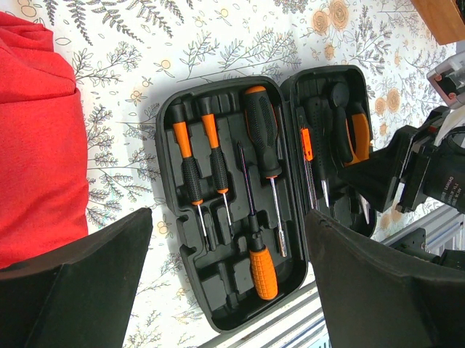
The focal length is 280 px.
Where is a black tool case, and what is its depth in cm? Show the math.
Location: (219, 272)
Endpoints: (255, 76), (286, 296)
Span in the image = √((286 - 255)² + (296 - 76)²) = 222 px
Actual span ≈ 25.1 cm
Depth = focal length · actual span / span in the image = 280 · 25.1 / 222 = 31.7 cm
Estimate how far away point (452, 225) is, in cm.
66.0
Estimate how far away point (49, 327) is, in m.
0.068
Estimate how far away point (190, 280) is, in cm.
27.2
